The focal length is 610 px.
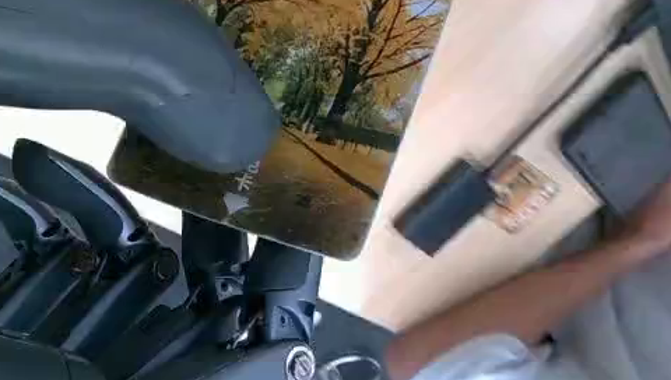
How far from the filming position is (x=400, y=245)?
47.7 cm

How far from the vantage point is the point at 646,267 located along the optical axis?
1.990ft

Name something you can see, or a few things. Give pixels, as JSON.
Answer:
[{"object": "card", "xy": [325, 46]}]

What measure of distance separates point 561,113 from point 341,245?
381 mm

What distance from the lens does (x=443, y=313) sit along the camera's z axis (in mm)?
571

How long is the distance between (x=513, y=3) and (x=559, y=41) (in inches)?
2.23

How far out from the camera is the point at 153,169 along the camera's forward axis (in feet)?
0.414

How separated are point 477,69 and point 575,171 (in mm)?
170

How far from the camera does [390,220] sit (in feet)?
1.489

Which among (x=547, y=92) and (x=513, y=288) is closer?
(x=547, y=92)

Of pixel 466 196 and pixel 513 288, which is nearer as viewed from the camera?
pixel 466 196

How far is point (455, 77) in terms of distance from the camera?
0.399 m

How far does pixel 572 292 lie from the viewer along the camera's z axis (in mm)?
572

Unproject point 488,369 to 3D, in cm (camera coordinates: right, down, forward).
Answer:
(13.0, 15.5, 52.9)

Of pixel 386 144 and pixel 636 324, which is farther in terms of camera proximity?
pixel 636 324

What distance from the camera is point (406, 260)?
0.493m

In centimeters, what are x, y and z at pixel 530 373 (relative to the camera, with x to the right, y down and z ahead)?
(16.4, 15.8, 52.7)

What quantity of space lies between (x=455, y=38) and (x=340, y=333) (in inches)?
66.47
